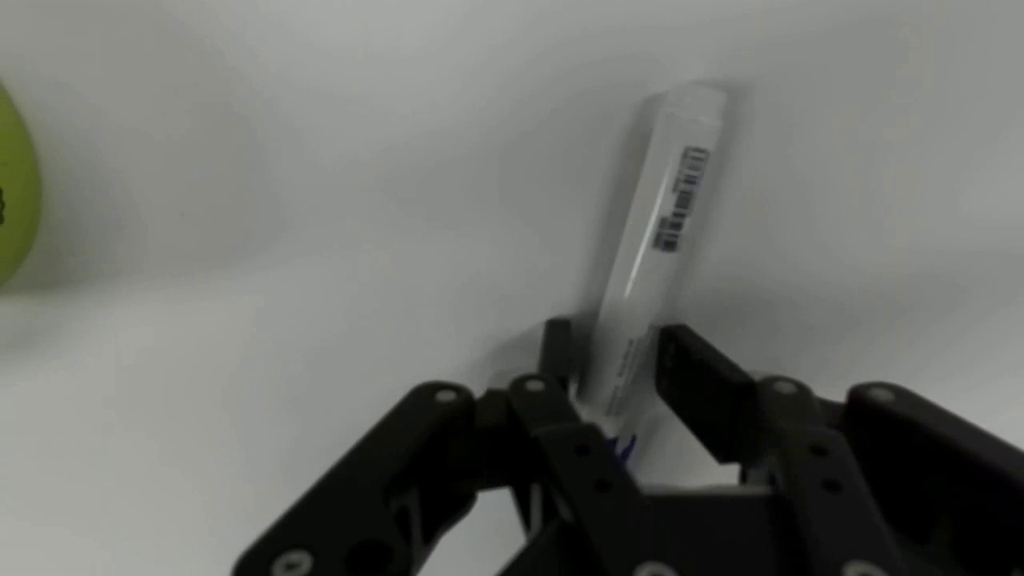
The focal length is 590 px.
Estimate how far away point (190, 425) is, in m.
0.185
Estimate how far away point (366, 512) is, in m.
0.090
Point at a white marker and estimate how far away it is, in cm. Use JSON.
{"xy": [688, 126], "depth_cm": 13.9}
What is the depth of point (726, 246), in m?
0.159
